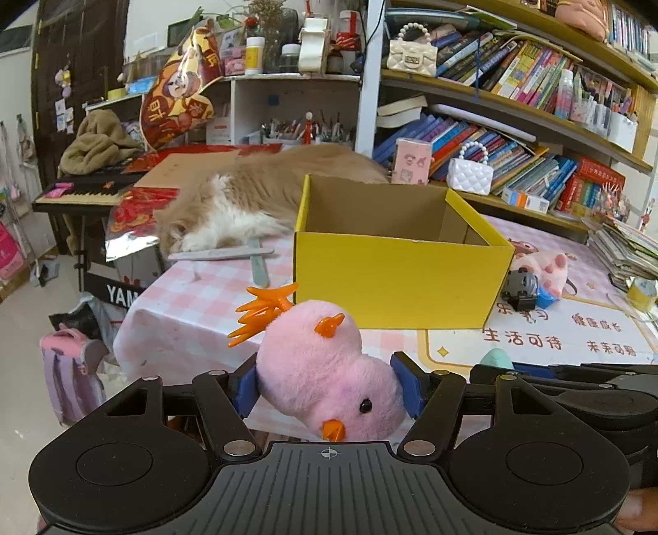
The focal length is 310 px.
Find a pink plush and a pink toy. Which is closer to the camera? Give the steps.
Pink plush: pixel (549, 266), depth ≈ 40.3 cm
Pink toy: pixel (316, 376), depth ≈ 11.1 cm
Comparison: 11.1 < 40.3
Answer: pink toy
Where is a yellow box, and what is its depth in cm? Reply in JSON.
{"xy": [401, 255], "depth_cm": 30.1}
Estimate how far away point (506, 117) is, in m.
0.70
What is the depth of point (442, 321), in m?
0.35
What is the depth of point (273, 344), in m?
0.12
